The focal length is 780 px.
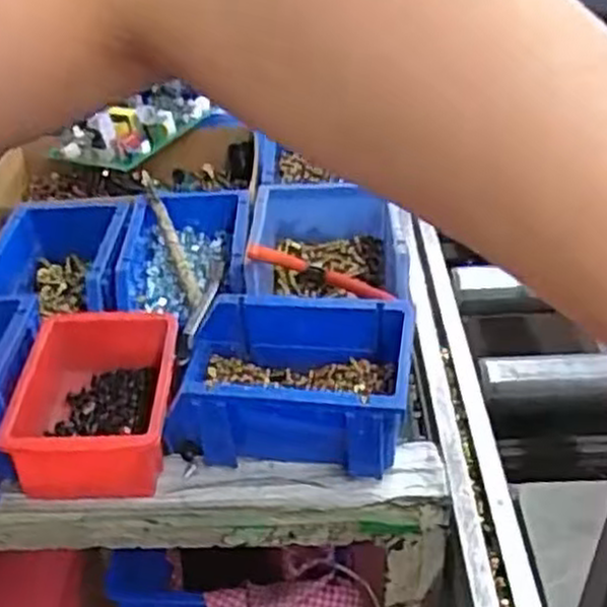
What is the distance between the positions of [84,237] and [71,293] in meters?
0.054

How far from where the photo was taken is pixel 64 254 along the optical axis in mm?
721

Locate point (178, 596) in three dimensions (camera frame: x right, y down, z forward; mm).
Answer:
(-103, 240, 615)

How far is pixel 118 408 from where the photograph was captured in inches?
21.78

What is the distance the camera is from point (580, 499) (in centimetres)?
51.4

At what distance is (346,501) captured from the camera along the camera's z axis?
484mm

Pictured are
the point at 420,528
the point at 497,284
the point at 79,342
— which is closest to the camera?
the point at 420,528

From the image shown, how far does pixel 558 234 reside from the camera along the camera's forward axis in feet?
0.595

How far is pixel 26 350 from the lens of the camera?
55.6 centimetres

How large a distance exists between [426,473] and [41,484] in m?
0.248

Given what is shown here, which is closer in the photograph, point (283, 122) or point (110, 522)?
point (283, 122)

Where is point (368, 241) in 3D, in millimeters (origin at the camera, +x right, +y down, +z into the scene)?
(58, -54, 710)

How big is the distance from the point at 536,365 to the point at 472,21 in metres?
0.527

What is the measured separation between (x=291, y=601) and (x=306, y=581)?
1.9 cm

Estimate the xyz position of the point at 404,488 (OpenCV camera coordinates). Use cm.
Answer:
(6.4, 11.9, 48.9)

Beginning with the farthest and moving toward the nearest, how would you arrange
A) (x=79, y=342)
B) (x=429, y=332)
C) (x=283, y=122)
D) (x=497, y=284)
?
(x=497, y=284) → (x=429, y=332) → (x=79, y=342) → (x=283, y=122)

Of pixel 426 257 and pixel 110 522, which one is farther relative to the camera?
pixel 426 257

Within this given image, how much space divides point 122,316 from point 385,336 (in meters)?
0.195

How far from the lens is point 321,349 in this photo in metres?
0.553

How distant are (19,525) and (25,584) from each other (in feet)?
1.325

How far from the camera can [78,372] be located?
0.604 metres

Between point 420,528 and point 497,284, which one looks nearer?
point 420,528

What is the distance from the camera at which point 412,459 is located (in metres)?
0.515
